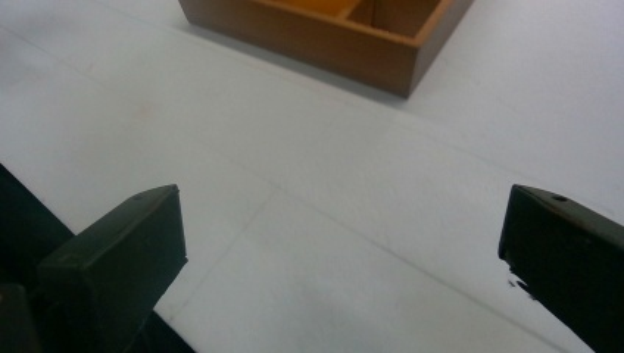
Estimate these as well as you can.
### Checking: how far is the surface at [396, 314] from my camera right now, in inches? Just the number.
7.1

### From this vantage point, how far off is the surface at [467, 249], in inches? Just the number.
7.6

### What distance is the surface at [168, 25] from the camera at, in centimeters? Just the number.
35.8

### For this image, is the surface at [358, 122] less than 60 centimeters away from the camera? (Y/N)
Y

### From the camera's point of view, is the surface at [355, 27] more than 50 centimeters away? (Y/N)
N

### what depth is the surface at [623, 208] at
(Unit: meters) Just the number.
0.197

